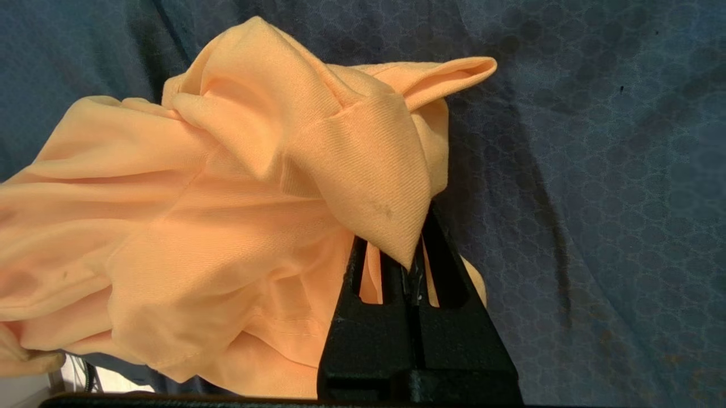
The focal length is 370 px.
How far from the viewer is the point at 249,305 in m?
0.16

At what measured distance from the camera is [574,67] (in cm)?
15.4

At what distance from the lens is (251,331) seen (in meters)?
0.17

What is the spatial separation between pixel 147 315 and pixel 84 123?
0.10 metres

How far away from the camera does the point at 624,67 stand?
0.482 feet

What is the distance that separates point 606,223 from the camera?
0.17 m

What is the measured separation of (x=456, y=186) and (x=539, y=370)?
11.0 centimetres

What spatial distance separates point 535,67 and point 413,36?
5.7 centimetres

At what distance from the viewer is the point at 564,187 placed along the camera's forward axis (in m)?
0.17

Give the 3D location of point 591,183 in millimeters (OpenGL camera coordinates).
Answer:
(103, 11, -163)

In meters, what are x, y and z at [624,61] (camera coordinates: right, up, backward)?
(0.106, 0.059, -0.146)

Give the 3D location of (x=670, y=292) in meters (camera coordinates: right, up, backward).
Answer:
(0.137, -0.038, -0.162)

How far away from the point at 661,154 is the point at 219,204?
181 millimetres

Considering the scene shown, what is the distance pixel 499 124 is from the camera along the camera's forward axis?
6.79 inches

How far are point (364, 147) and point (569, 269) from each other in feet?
0.45

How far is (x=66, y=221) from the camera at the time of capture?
17.9cm

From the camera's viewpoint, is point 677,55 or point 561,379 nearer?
point 677,55

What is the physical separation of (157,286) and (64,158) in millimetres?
89

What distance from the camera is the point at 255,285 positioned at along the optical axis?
0.517 feet
